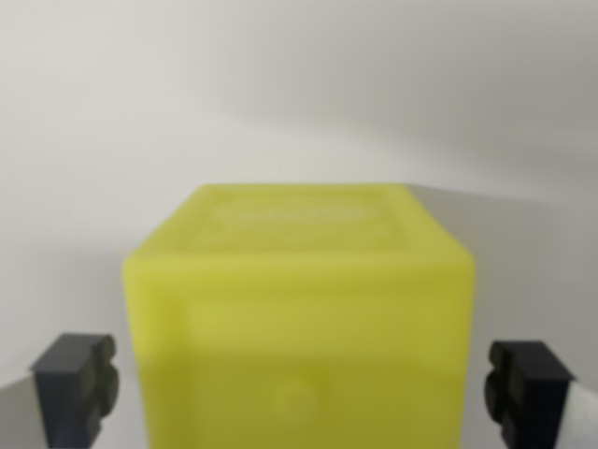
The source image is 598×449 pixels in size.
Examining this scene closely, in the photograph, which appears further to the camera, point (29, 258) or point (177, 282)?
point (29, 258)

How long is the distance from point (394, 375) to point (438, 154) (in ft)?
0.203

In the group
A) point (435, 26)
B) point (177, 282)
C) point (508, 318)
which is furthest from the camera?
point (508, 318)

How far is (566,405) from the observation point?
88 millimetres

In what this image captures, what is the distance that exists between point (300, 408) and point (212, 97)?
7.6 cm

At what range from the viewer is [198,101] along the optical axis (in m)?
0.118

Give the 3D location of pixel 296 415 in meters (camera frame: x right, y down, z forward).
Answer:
(-0.002, 0.033, 0.083)

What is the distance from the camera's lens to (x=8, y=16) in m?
0.113

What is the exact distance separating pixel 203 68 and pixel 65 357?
0.071 m

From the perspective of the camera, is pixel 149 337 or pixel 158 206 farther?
pixel 158 206

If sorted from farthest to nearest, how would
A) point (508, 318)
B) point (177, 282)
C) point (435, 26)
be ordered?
1. point (508, 318)
2. point (435, 26)
3. point (177, 282)

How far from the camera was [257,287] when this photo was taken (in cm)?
7.6

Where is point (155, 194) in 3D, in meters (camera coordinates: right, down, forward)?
(-0.040, -0.008, 0.125)

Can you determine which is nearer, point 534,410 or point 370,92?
point 534,410

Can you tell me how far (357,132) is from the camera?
4.71 inches

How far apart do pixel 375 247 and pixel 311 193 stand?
0.040 m

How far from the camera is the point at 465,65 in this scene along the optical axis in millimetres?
115

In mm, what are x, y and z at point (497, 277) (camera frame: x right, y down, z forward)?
(52, 14, 130)

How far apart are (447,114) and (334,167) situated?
0.031 meters

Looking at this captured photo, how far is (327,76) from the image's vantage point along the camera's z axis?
0.381 ft

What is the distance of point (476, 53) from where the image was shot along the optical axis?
0.114 meters

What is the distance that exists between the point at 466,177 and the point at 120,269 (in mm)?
96

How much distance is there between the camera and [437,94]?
4.60 inches
